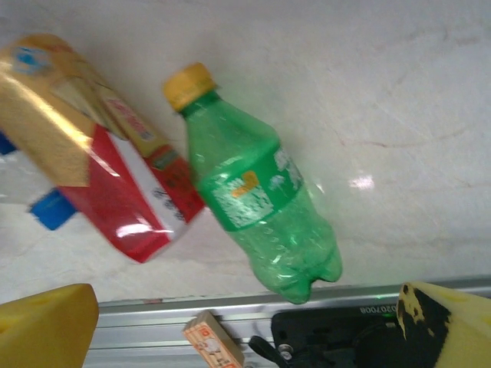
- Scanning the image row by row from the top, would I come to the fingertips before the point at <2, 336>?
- Yes.
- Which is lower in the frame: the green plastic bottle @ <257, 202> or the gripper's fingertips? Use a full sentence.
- In the frame, the gripper's fingertips appear lower than the green plastic bottle @ <257, 202>.
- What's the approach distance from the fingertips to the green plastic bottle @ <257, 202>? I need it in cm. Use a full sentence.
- The green plastic bottle @ <257, 202> lies ahead of the gripper tips, along the gripper axis, by 7.8 cm.
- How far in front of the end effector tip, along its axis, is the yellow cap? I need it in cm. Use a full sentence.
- Along the gripper's pointing direction, the yellow cap lies ahead of the fingertips by 10.4 cm.
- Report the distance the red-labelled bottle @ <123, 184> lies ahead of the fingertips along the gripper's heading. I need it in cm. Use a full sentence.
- The approach depth from the fingertips to the red-labelled bottle @ <123, 184> is about 8.5 cm.
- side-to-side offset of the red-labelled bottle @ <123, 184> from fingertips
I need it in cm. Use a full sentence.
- The arm's lateral step to align the jaws with the red-labelled bottle @ <123, 184> is 6.9 cm to the left.
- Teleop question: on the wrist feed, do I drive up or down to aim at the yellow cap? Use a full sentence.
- To aim directly at the yellow cap, the end effector must shift, in its own camera frame, up.
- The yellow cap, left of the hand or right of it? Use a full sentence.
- Relative to the end effector, the yellow cap falls on the left.
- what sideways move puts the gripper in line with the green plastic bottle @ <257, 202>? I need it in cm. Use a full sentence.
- Lining my fingers up with the green plastic bottle @ <257, 202> takes a sideways move of 0.7 cm to the right.
